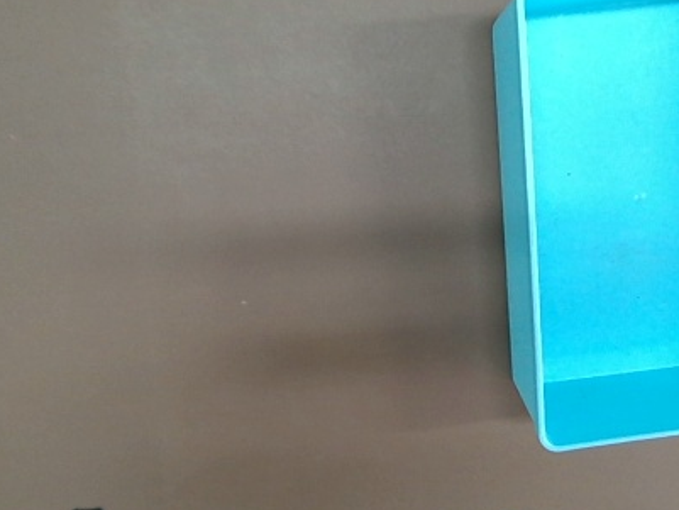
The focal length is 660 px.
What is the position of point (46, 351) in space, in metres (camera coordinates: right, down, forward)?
(-0.243, 0.080, 0.542)

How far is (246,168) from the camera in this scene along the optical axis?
1.713 ft

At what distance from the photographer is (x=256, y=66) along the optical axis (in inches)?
20.06

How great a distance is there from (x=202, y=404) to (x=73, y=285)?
0.144m

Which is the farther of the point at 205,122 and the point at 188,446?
the point at 188,446

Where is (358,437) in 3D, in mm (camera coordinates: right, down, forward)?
(16, 159, 562)

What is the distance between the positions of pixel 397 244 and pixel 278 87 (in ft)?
0.506

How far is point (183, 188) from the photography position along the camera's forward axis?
1.716 feet

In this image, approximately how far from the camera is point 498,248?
53.9 centimetres

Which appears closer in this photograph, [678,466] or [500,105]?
[500,105]

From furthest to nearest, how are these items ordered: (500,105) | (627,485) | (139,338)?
(627,485) → (139,338) → (500,105)

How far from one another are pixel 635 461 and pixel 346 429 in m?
0.263

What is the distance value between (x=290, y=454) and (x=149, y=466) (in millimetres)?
123

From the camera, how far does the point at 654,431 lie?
1.507 ft

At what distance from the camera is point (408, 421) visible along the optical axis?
1.840 feet

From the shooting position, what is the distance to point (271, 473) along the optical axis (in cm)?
56.6

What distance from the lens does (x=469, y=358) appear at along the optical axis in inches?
21.77

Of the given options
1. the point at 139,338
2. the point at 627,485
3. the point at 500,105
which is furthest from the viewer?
the point at 627,485

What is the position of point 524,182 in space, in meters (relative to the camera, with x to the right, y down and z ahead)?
(0.122, -0.048, 0.437)

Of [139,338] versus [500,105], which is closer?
[500,105]

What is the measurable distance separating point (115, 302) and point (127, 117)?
148mm

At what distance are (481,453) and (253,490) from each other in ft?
0.671

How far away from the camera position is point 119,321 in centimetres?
53.9
